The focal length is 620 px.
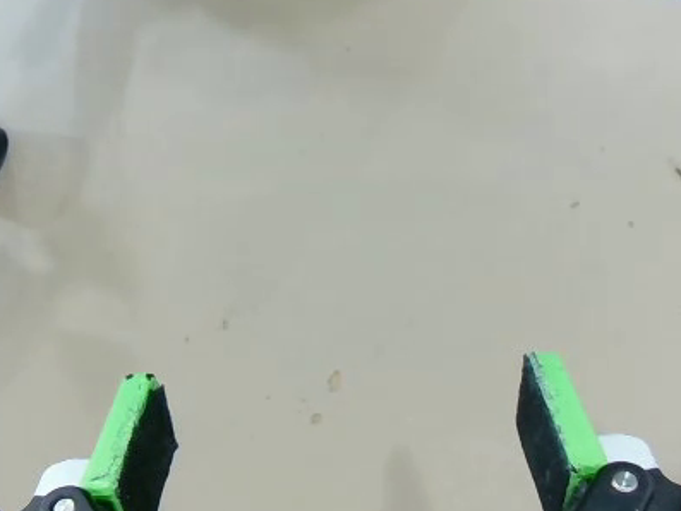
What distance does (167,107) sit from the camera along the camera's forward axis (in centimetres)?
45.1

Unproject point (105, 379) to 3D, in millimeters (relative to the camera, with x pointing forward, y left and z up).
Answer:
(374, 150, -81)

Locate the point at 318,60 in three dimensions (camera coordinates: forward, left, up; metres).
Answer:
(0.425, 0.016, 0.138)

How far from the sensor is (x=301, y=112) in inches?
16.19

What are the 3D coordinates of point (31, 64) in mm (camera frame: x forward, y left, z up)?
(537, 303, 186)

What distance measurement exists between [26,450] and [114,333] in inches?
4.15

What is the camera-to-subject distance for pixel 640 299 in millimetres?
302

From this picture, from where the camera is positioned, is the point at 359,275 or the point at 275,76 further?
the point at 275,76

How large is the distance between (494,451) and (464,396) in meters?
0.033

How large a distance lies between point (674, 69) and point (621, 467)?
33.5 centimetres

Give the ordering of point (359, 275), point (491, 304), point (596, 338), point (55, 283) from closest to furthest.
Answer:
1. point (596, 338)
2. point (491, 304)
3. point (359, 275)
4. point (55, 283)

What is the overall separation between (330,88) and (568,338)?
8.94 inches

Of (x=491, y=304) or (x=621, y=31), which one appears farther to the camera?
(x=621, y=31)

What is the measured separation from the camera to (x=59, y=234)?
435 millimetres

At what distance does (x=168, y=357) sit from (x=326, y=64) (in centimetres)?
22.5

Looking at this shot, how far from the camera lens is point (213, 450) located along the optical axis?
0.337 m

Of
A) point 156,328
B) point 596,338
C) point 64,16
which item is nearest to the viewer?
point 596,338

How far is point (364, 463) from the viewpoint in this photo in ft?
1.023

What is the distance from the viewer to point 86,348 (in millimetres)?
388

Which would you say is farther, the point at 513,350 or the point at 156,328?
the point at 156,328

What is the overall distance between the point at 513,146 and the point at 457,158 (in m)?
0.035

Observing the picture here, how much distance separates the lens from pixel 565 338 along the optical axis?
0.307m

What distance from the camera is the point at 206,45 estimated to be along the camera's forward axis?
466mm
